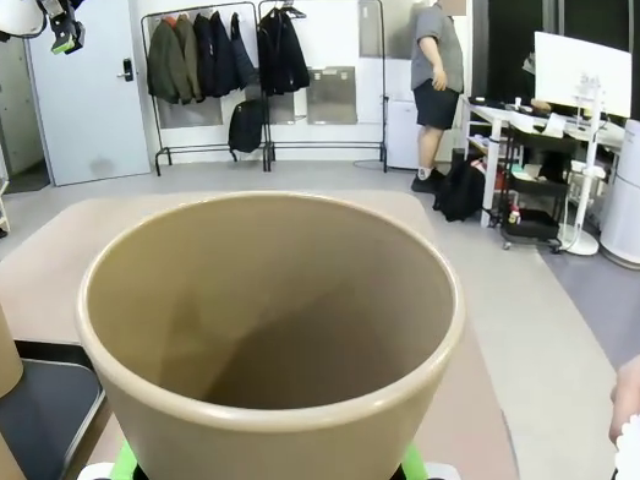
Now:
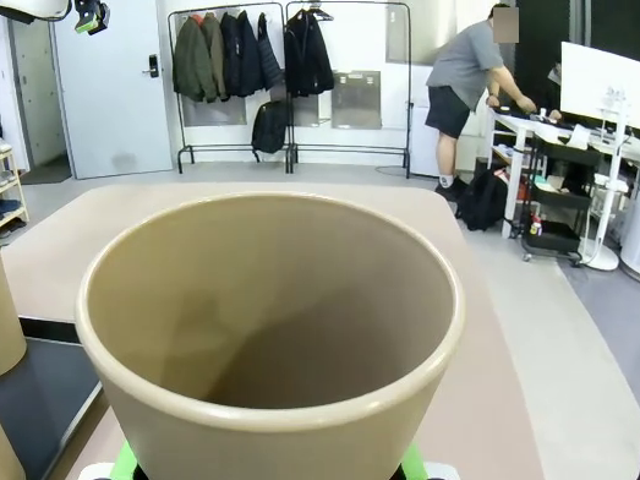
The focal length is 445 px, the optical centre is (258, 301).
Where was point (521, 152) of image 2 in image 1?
[497, 142]
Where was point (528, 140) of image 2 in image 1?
[503, 130]
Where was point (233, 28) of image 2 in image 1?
[206, 29]
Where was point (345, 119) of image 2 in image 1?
[321, 115]
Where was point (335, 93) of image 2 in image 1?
[310, 90]
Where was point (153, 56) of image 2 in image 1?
[127, 60]
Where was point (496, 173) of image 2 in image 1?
[473, 163]
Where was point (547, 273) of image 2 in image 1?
[527, 261]
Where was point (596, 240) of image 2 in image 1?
[575, 226]
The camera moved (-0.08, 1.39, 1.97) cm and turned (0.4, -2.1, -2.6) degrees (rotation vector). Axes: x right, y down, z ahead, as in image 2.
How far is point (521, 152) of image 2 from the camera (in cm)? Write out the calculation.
In image 1: (497, 142)
Lens distortion: too large to triangulate
Depth: about 213.5 cm
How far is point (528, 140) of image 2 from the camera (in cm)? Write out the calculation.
In image 1: (503, 130)
Lens distortion: too large to triangulate
Depth: about 209.4 cm
